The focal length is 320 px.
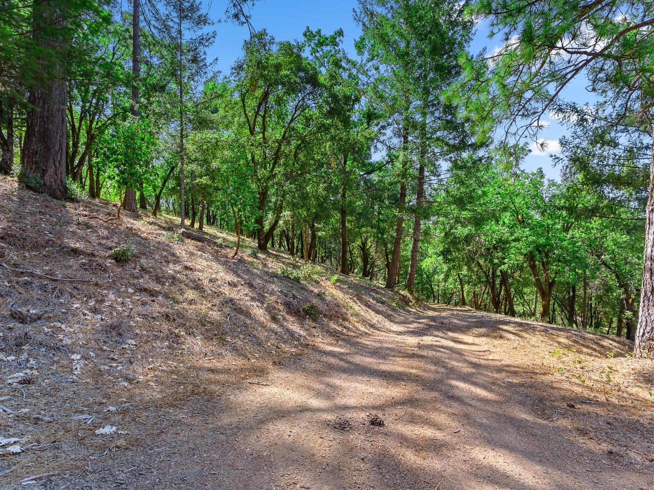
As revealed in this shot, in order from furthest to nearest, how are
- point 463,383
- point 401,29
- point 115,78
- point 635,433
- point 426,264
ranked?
point 426,264 → point 401,29 → point 115,78 → point 463,383 → point 635,433

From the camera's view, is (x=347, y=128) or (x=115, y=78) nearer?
(x=115, y=78)

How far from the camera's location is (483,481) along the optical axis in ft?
7.57

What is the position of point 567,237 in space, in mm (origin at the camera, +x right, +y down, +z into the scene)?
(12045, -356, 16175)

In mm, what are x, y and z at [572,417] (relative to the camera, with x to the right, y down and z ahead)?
(2549, 1798, 3363)

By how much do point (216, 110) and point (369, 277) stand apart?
20037mm

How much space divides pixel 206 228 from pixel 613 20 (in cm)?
2289

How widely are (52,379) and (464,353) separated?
6247 mm

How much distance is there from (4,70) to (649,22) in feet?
28.7

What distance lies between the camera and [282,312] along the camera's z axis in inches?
285

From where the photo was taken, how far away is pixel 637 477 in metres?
2.42

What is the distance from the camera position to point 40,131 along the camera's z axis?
25.0ft

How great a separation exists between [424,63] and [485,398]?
501 inches

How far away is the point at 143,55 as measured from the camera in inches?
518

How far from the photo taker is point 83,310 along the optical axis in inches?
171

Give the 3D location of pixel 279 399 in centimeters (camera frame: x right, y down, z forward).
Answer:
(-54, 175, 362)

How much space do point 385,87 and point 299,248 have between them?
1996 cm

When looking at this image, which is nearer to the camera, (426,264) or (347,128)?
(347,128)

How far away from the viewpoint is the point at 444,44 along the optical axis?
12.3 meters

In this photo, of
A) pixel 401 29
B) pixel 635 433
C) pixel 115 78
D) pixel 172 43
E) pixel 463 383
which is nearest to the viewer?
pixel 635 433

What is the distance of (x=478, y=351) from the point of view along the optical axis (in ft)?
21.2

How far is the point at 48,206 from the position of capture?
6971 millimetres

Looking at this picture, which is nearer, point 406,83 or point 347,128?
point 406,83
